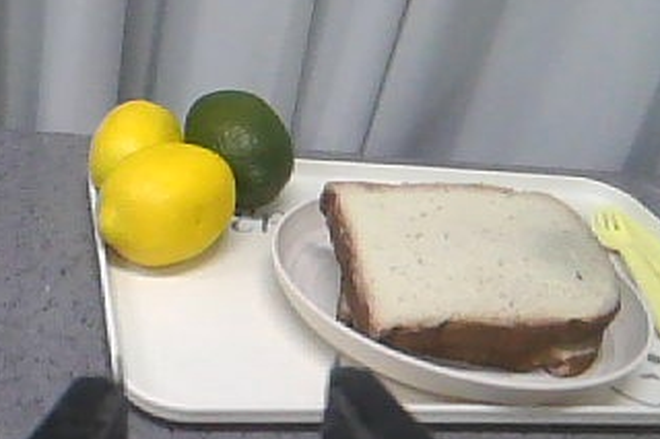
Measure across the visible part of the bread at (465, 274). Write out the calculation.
Real size: about 13.9 cm
Edge pixels: (339, 264), (619, 288)
Size in pixels = sqrt((619 - 339)^2 + (288 - 264)^2) = 281 px
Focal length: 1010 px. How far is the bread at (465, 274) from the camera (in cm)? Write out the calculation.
Distance from the camera = focal length * real size / size in pixels = 1010 * 13.9 / 281 = 50.0 cm
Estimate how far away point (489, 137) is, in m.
0.819
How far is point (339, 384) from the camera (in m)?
0.113
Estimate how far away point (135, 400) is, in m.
0.433
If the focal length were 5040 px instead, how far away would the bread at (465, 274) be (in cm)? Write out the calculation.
Distance from the camera = focal length * real size / size in pixels = 5040 * 13.9 / 281 = 249.3 cm
